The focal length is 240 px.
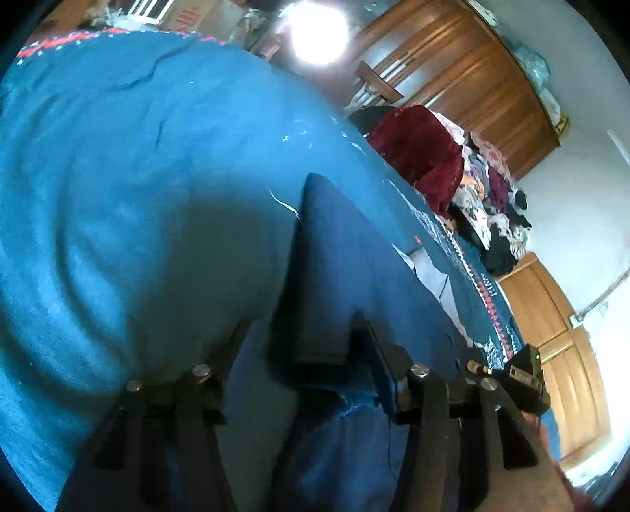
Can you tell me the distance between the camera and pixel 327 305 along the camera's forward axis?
0.134 m

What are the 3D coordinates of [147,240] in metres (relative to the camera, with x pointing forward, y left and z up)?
(0.088, 0.072, 0.010)

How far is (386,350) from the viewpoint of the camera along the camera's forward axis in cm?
9.2

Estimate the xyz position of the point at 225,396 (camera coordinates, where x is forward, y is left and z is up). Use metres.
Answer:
(0.066, 0.028, -0.043)

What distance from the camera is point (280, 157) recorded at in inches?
8.80

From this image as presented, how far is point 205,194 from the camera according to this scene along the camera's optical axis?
0.422 feet

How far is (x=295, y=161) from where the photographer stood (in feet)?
0.790

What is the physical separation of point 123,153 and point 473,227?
1.681 metres

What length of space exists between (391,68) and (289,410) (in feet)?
7.045

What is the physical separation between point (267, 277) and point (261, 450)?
91mm

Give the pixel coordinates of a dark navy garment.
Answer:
(354, 268)

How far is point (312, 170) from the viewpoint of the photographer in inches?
10.23

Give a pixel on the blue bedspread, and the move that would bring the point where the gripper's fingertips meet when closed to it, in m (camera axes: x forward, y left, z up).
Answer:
(118, 177), offset (-0.046, 0.095, 0.076)

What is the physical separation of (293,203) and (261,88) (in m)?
0.274

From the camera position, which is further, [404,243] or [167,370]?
[404,243]

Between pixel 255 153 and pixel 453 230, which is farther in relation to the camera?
pixel 453 230

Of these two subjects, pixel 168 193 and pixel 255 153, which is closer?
pixel 168 193

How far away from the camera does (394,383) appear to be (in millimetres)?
73

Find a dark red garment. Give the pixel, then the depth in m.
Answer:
[421,154], 1.268 m

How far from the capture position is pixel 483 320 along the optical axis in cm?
58.7
